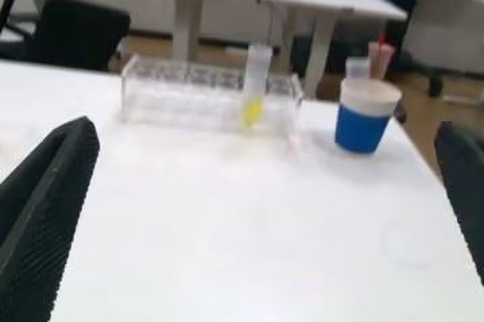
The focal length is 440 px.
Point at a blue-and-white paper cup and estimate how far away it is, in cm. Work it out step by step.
Pixel: (370, 96)
Endpoints: (363, 154), (372, 79)
Size in pixels = sqrt((372 - 363)^2 + (154 - 79)^2) = 76 px
True size: about 10.3 cm
Distance = focal length * true size / size in pixels = 440 * 10.3 / 76 = 59.6 cm
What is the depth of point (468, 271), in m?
0.42
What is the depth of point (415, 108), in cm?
283.3
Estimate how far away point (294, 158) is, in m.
0.57
